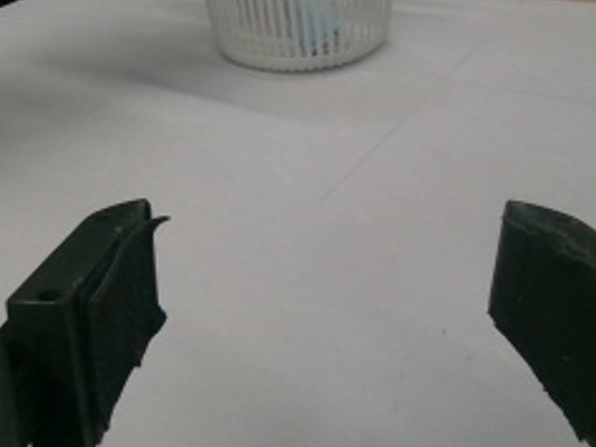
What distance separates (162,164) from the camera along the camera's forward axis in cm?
28.5

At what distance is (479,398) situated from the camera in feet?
0.53

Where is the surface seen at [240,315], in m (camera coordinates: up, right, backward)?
(-0.033, -0.021, -0.197)

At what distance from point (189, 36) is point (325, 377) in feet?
1.12

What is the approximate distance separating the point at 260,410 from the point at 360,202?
0.354 ft

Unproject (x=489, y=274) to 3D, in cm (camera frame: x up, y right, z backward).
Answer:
(-1.9, 6.9, -19.9)

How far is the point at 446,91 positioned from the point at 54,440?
0.29 metres

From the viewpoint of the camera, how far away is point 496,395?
0.16m

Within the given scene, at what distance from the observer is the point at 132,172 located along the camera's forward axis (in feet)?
0.93

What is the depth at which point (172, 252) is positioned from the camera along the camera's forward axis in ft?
0.75

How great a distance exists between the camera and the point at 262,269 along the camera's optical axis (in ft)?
0.70

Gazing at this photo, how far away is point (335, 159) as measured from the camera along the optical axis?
10.65 inches

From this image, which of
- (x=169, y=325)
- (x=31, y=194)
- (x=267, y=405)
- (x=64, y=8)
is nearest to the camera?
(x=267, y=405)

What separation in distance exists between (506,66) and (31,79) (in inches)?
13.09

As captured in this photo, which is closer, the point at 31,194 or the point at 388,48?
the point at 31,194

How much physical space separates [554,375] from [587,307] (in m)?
0.01

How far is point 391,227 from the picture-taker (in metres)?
0.23

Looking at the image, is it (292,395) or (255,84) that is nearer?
(292,395)

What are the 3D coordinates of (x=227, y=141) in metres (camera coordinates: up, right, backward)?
(0.044, -0.038, -0.296)

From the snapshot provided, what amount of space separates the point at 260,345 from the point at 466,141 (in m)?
0.15

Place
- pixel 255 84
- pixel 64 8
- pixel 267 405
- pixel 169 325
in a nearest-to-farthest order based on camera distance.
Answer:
1. pixel 267 405
2. pixel 169 325
3. pixel 255 84
4. pixel 64 8

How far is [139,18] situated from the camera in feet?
1.59

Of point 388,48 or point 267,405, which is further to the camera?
point 388,48
